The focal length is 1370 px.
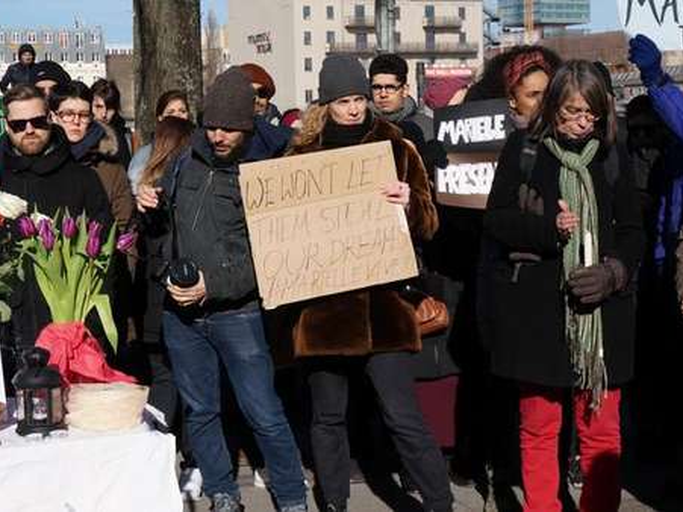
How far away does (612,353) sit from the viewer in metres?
5.51

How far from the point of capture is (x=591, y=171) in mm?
5458

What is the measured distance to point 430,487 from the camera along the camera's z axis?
5.71 meters

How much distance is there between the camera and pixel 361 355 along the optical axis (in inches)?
224

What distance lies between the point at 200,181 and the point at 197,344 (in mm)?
732

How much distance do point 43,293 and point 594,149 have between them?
221 centimetres

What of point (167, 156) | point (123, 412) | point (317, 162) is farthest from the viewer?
point (167, 156)

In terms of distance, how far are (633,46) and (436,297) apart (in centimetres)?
152

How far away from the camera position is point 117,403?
4.59 meters

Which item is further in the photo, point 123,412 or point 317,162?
point 317,162

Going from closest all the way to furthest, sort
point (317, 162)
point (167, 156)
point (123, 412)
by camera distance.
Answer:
point (123, 412) < point (317, 162) < point (167, 156)

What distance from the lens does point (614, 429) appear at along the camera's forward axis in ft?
18.4

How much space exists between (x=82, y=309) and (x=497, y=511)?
2.40 metres

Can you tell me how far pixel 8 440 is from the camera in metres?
4.53

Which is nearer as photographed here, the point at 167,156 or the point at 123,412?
the point at 123,412

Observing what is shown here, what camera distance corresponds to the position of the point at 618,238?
5529mm

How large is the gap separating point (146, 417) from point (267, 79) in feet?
13.0

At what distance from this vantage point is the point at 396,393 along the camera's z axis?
5.73 meters

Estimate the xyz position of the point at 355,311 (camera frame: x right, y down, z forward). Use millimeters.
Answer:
(56, 229, 5684)

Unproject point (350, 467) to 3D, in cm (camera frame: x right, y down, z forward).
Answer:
(4, 100, 647)

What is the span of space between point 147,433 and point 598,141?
7.09 ft

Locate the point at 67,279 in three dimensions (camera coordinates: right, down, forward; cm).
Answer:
(-100, 9, 499)

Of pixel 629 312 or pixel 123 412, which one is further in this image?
pixel 629 312
